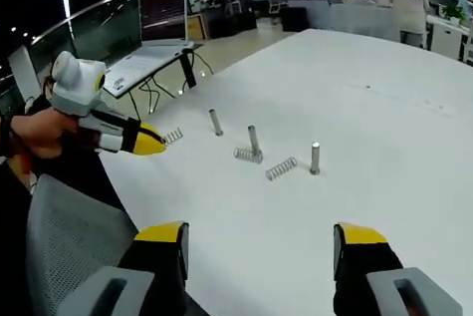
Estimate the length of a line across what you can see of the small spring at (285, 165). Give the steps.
Actual size: about 5.6 cm
Opposite edges: (267, 176), (296, 160)
Apparent size = sqrt((296 - 267)^2 + (176 - 160)^2) = 33 px
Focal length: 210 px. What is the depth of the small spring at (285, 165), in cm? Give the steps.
Distance = focal length * actual size / apparent size = 210 * 5.6 / 33 = 35.6 cm
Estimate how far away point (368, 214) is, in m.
0.24
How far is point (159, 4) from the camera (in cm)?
52.2
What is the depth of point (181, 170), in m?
0.37
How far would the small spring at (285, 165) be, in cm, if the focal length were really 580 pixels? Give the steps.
Distance = focal length * actual size / apparent size = 580 * 5.6 / 33 = 98.4 cm
